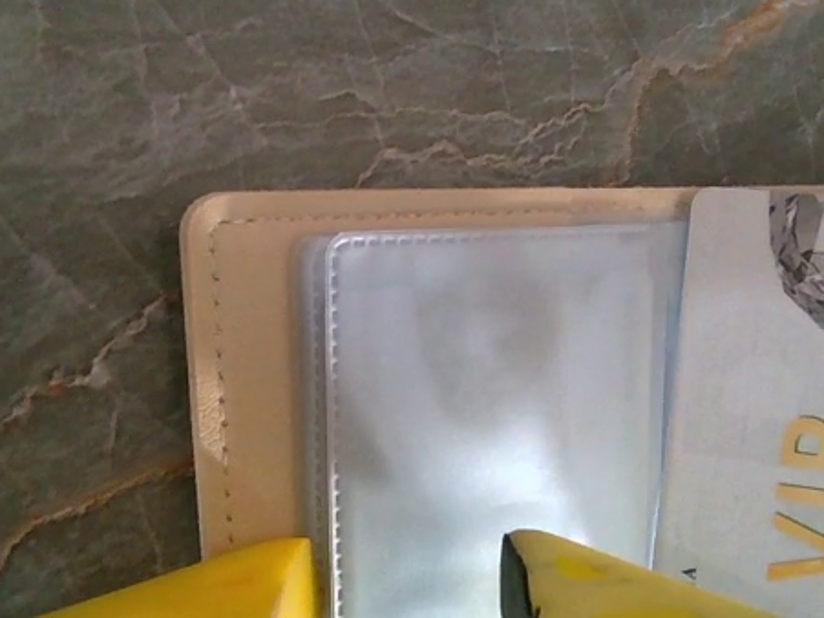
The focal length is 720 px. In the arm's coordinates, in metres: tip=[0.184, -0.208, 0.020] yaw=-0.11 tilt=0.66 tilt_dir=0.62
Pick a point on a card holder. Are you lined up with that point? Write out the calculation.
Card holder: pixel (486, 366)
Going straight down, the gripper lands at: (398, 567)
Error right in the picture ≈ 0.013 m
Error up in the picture ≈ 0.026 m
Picture right, in the arm's axes = (cos(yaw), sin(yaw)) = (cos(-0.11), sin(-0.11)) = (0.994, -0.110)
Picture up, in the arm's axes = (-sin(yaw), cos(yaw)) = (0.110, 0.994)
Move = error right * picture right + error up * picture up = 0.013 * (0.994, -0.110) + 0.026 * (0.110, 0.994) = (0.016, 0.024) m
Goal = tip + move = (0.184, -0.208) + (0.016, 0.024) = (0.200, -0.184) m
Length of the move = sqrt(0.016^2 + 0.024^2) = 0.029 m
Lined up (within 0.02 m)? 0.029 >= 0.02, so no
